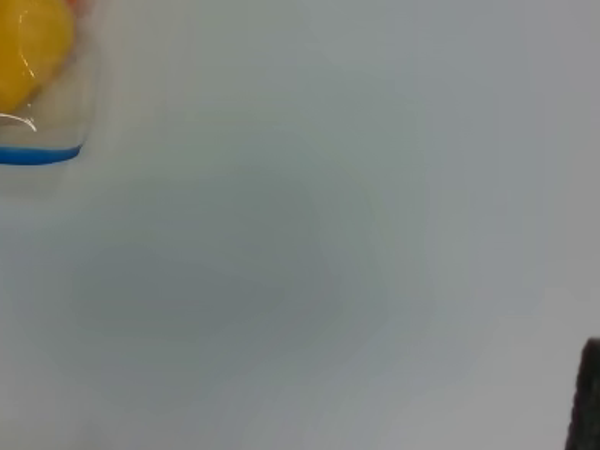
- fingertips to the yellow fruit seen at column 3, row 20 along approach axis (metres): 0.37
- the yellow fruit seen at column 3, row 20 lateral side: left
